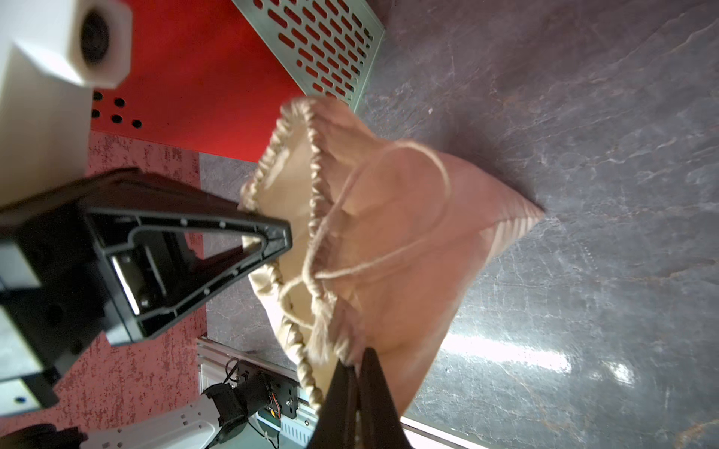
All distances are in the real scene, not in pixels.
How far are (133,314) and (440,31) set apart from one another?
17.10 inches

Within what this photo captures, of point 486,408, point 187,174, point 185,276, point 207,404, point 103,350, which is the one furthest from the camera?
point 187,174

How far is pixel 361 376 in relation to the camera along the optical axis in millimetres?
80

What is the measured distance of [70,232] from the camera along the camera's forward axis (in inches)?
3.63

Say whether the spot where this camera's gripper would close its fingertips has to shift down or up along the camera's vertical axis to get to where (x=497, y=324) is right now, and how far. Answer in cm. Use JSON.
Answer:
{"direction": "down", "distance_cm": 7.6}

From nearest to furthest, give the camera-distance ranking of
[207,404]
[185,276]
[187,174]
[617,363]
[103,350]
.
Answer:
[185,276]
[617,363]
[207,404]
[103,350]
[187,174]

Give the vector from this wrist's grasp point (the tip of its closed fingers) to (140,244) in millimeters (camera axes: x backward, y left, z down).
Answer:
(-13, 93, -40)

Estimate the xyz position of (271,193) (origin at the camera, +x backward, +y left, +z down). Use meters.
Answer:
(-0.140, 0.047, -0.013)

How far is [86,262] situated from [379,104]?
0.391m

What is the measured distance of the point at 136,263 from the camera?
11.0 centimetres

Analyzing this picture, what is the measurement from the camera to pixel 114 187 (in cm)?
10.8

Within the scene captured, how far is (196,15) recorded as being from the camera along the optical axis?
232 millimetres

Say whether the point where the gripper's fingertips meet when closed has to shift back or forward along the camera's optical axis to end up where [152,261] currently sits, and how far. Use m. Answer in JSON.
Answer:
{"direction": "forward", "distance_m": 0.019}

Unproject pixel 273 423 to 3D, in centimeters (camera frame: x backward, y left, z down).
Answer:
(-53.5, 17.2, 40.4)

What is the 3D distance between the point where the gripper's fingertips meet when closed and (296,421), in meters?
0.546

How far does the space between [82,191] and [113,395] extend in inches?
30.46

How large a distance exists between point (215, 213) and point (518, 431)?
41.7 centimetres

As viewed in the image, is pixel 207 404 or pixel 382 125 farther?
pixel 207 404

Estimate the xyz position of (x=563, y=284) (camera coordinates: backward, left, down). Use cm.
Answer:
(-28.8, -23.9, 7.0)

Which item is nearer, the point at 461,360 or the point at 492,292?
the point at 492,292

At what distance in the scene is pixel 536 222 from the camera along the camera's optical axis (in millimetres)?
299

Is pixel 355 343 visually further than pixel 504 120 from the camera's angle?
No

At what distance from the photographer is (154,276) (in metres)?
0.117

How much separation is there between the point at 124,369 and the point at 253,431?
0.352 m

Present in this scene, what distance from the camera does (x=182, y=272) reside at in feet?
0.441

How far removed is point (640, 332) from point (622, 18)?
30.0 centimetres

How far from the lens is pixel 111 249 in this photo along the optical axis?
100 mm
